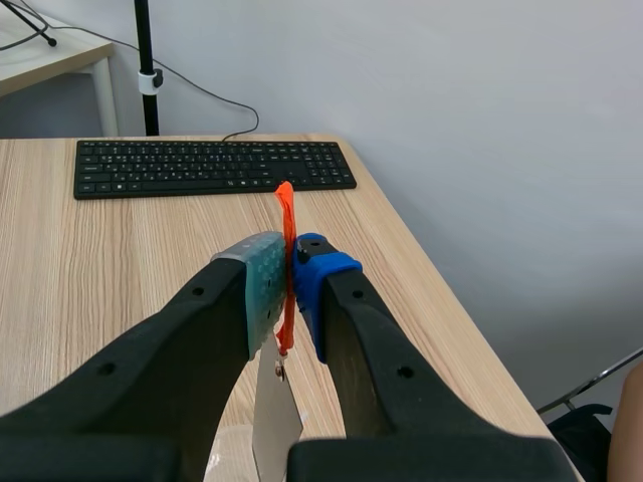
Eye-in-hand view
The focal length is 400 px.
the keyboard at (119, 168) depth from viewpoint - 562 mm
